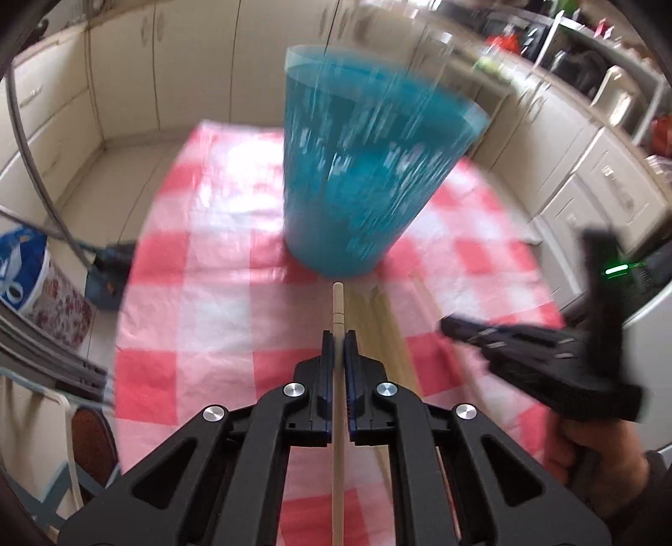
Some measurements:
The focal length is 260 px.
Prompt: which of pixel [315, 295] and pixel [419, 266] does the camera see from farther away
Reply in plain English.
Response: Pixel [419, 266] sits farther back.

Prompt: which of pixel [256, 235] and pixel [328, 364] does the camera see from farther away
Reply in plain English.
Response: Pixel [256, 235] sits farther back.

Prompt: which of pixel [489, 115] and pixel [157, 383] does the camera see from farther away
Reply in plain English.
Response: Pixel [489, 115] sits farther back.

